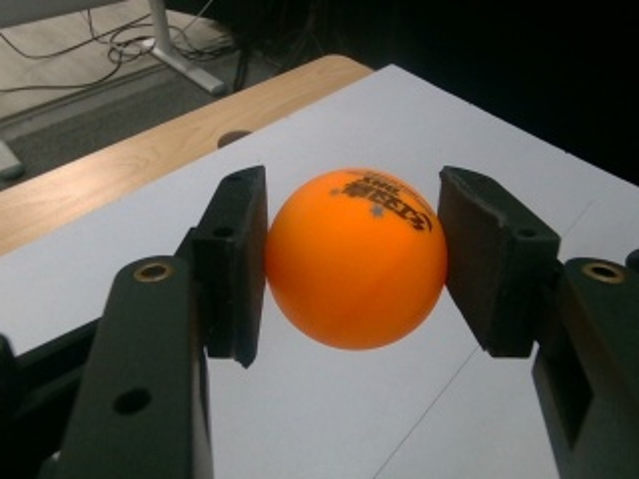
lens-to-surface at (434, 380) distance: 29 cm.
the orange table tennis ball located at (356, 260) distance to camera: 9 cm.
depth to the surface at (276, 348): 30 cm.
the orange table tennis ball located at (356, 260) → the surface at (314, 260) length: 1 cm.
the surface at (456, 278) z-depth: 10 cm.
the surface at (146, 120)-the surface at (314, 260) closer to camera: The surface at (314, 260).
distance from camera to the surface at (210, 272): 8 cm.
